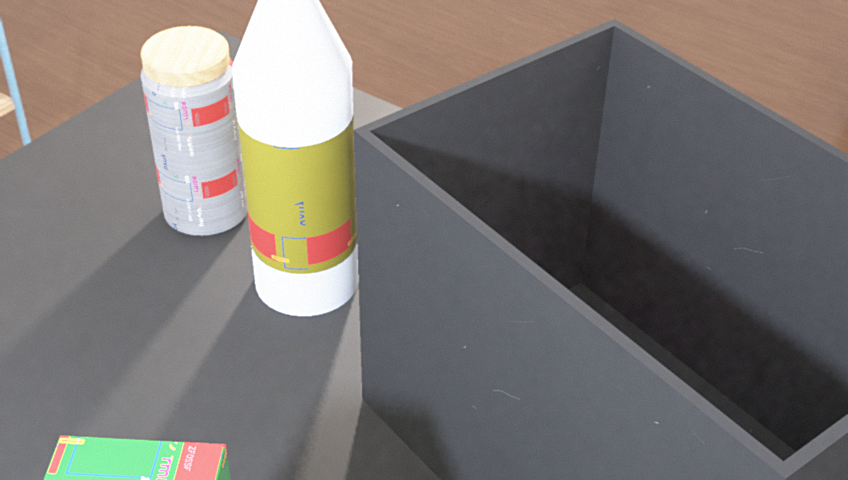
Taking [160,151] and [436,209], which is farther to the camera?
[160,151]

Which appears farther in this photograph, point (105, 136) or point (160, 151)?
point (105, 136)

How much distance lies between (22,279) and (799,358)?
550 millimetres

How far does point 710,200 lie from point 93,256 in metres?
0.460

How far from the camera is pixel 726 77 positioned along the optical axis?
2.511 metres

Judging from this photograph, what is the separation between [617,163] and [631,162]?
0.014 m

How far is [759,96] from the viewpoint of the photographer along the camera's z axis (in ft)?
8.065

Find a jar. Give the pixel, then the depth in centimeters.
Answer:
[194,129], 85.8 centimeters

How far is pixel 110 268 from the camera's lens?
900 millimetres

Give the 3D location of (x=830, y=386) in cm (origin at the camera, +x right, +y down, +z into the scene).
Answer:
(24.4, 8.8, 72.2)

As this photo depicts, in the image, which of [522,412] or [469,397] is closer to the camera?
[522,412]

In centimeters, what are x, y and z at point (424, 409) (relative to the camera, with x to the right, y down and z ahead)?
(0.0, 10.3, 73.2)

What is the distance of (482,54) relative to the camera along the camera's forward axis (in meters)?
2.568

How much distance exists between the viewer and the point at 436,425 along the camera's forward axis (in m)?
0.727

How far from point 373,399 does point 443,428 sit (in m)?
0.082

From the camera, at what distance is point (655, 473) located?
21.92 inches

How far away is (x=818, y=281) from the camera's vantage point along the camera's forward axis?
27.39 inches

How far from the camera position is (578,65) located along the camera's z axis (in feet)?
2.452
